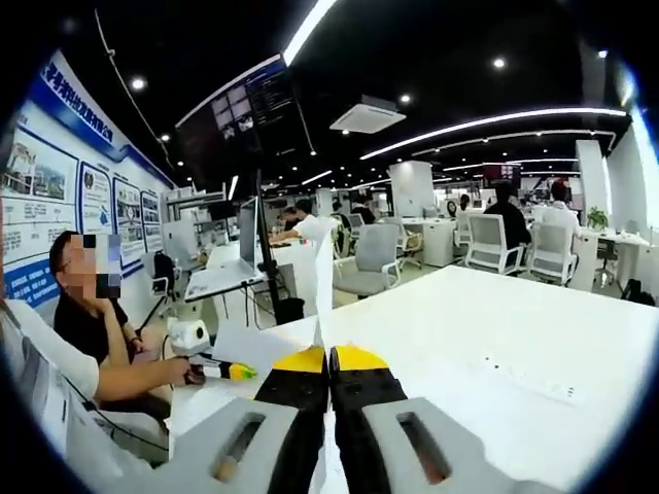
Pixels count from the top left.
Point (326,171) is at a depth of 5.32 metres.
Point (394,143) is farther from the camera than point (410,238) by 1.17 metres.
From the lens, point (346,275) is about 2.25 metres away.
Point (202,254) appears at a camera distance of 3.83 metres.
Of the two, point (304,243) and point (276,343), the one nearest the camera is point (276,343).
